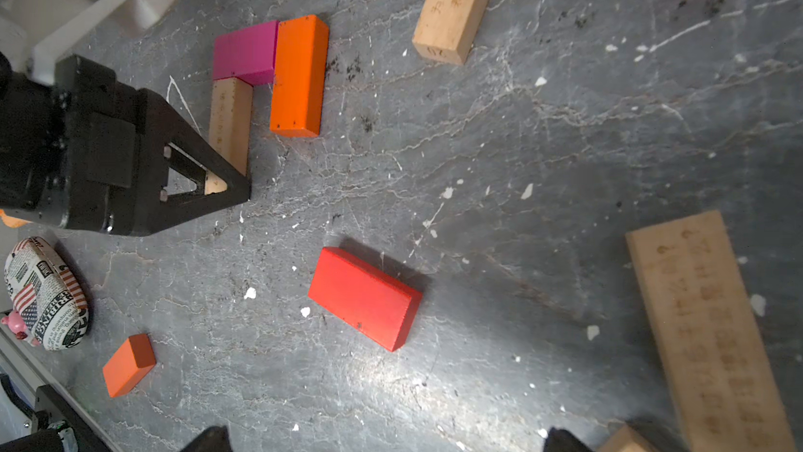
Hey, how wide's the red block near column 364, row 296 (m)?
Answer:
Roughly 0.032 m.
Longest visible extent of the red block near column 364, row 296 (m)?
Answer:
Roughly 0.062 m.
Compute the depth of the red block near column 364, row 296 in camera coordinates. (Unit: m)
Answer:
Roughly 0.171 m.
